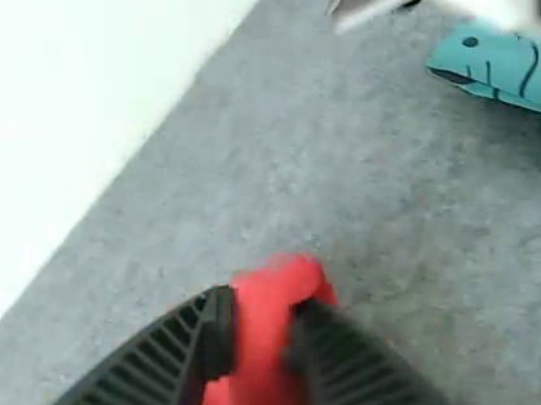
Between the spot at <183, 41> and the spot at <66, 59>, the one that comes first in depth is the spot at <66, 59>.
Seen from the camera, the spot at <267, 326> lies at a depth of 12.5 cm.
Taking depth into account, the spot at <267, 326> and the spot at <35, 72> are 38.4 cm apart.
